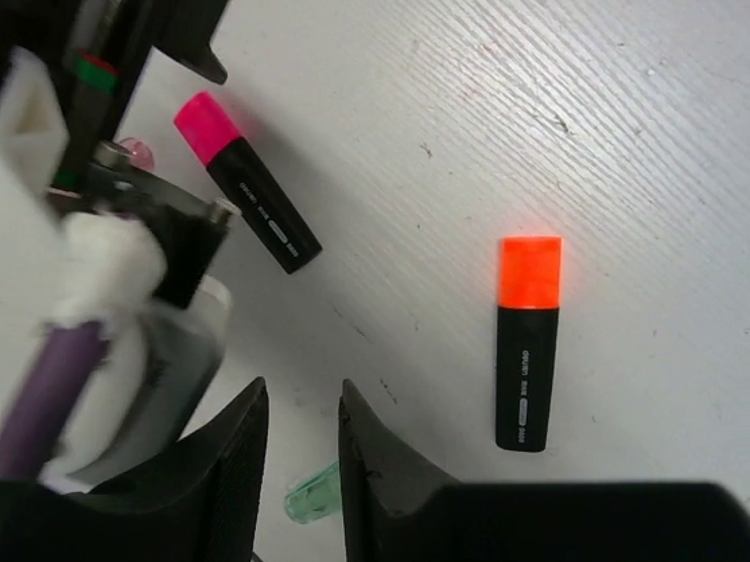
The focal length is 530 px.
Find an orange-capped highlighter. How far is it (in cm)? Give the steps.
Position in the image: (529, 292)
Opposite edges: (521, 451), (532, 237)
Apparent span = √((532 - 521)² + (451 - 237)²) = 214 px
Physical span ≈ 10.3 cm
Depth = focal length × physical span / apparent span = 530 × 10.3 / 214 = 25.5 cm
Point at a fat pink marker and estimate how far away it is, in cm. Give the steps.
Position in the image: (230, 160)
Opposite edges: (187, 103), (307, 263)
Apparent span = √((307 - 187)² + (263 - 103)²) = 200 px
Physical span ≈ 10.5 cm
Depth = focal length × physical span / apparent span = 530 × 10.5 / 200 = 27.8 cm
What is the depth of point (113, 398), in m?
0.08
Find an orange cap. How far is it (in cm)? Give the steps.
Position in the image: (529, 258)
Opposite edges: (529, 237), (529, 308)
Apparent span = 308 - 237 = 71 px
Physical span ≈ 3.2 cm
Depth = focal length × physical span / apparent span = 530 × 3.2 / 71 = 23.9 cm
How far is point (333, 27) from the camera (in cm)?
25.9
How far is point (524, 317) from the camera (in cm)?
24.4
